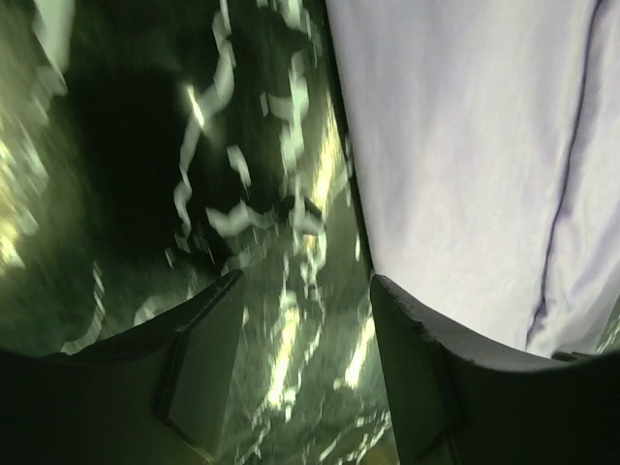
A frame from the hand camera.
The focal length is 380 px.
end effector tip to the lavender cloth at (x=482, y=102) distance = 10.6 cm
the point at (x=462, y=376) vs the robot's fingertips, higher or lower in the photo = lower
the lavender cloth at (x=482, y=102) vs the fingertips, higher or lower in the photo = higher
